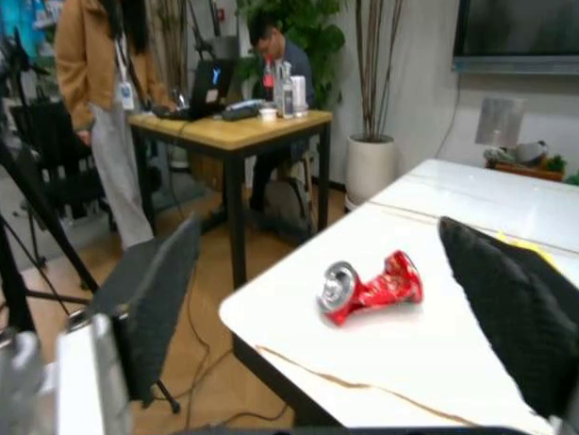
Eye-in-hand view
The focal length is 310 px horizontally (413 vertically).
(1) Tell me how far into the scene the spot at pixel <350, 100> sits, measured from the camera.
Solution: roughly 2.86 metres
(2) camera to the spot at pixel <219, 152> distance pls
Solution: roughly 1.33 metres
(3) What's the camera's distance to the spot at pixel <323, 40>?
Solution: roughly 2.55 metres
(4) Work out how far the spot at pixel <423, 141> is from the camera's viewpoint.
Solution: roughly 2.50 metres
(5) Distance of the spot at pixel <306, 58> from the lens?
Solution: roughly 2.20 metres
